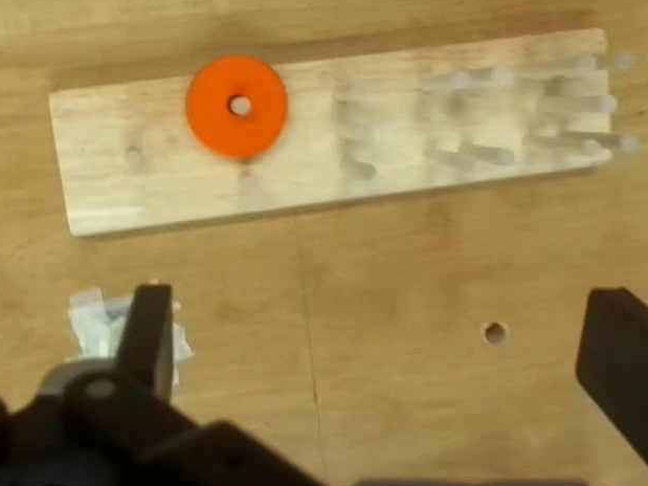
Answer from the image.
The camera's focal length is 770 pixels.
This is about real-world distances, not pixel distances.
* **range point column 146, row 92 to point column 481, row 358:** 17.5 cm.
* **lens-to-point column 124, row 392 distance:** 11.2 cm.
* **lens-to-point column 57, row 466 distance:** 10.8 cm.
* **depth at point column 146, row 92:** 27.4 cm.
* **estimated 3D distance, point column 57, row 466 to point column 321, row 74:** 20.9 cm.
